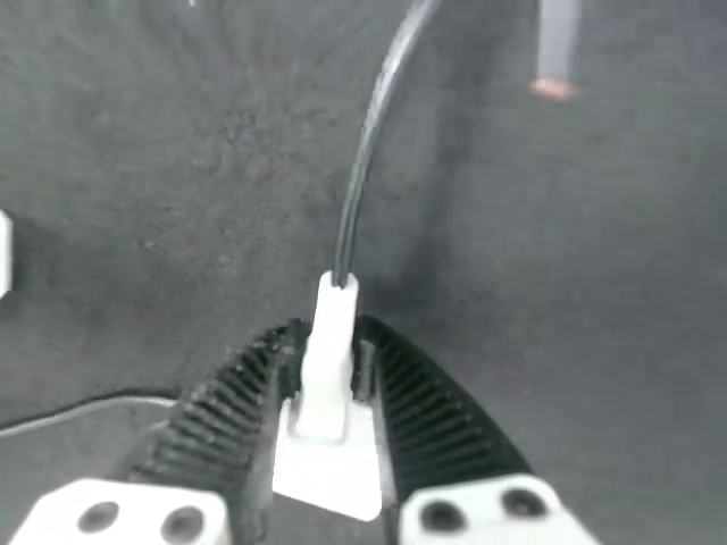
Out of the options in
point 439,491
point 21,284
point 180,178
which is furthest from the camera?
point 21,284

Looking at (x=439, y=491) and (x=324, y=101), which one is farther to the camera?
(x=324, y=101)

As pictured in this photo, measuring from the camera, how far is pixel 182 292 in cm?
14.4

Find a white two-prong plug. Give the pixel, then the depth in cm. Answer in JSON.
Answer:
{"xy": [331, 444], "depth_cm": 12.3}

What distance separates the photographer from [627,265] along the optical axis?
0.423 ft

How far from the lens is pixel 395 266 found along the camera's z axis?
0.440 feet

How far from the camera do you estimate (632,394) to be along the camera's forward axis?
0.151m

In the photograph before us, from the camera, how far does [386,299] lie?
140 millimetres

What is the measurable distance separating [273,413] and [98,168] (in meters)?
0.074

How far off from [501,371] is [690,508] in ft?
0.306

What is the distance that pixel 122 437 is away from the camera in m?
0.179

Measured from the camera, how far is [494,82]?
0.108m

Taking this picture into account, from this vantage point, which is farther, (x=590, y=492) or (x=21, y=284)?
(x=590, y=492)

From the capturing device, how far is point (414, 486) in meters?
0.081

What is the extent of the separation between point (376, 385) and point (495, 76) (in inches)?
2.73

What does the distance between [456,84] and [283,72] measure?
37 millimetres

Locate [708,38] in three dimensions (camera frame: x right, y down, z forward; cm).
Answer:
(6.9, -4.4, 10.0)

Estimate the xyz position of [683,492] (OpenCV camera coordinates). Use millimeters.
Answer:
(109, 76, 173)
